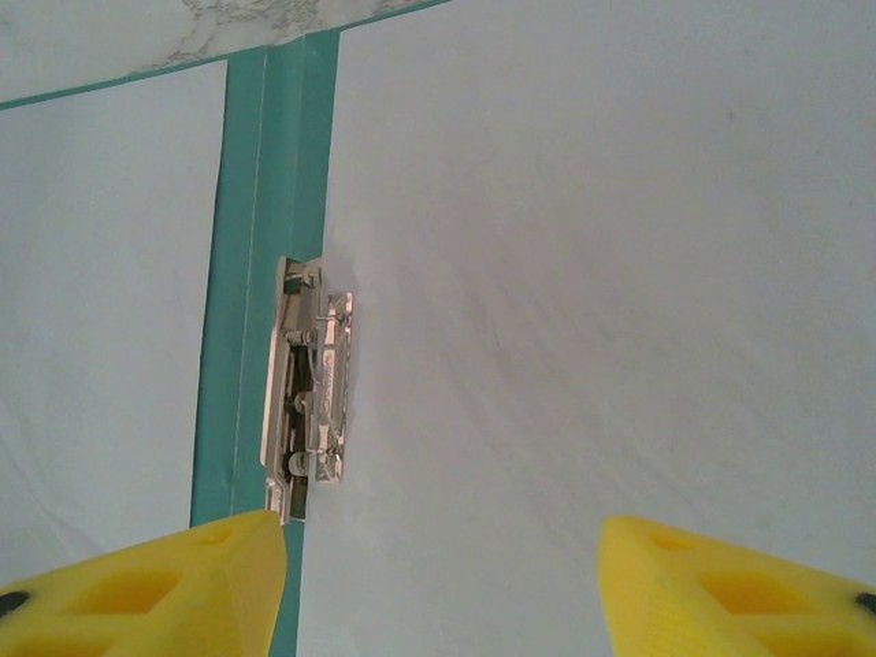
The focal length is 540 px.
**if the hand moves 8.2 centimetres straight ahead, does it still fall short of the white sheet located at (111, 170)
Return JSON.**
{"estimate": true}

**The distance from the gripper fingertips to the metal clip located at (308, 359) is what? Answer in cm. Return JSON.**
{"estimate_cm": 12.5}

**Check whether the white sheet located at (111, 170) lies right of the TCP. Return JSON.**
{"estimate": false}

